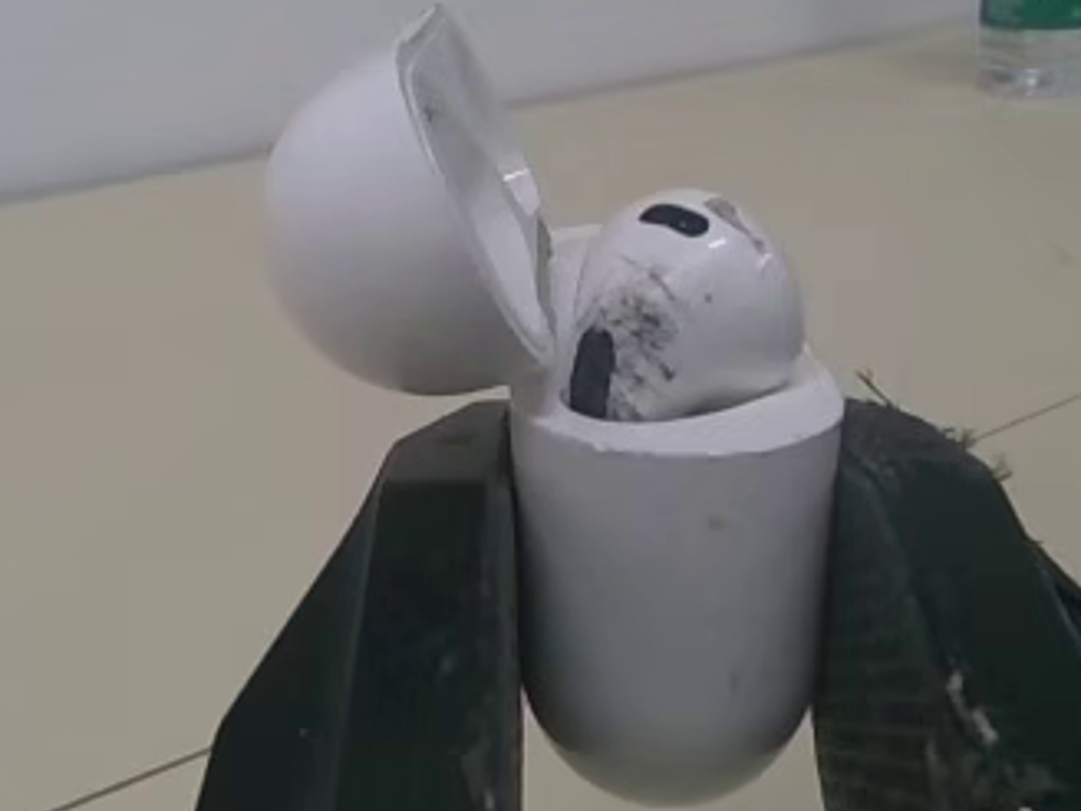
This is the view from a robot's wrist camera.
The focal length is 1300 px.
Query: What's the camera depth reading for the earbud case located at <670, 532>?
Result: Around 2.9 inches.
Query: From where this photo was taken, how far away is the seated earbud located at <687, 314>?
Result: Around 3.0 inches.
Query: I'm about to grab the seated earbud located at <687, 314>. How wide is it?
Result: Around 0.5 inches.
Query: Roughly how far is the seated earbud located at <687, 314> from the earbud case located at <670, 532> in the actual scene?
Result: Around 0.5 inches.
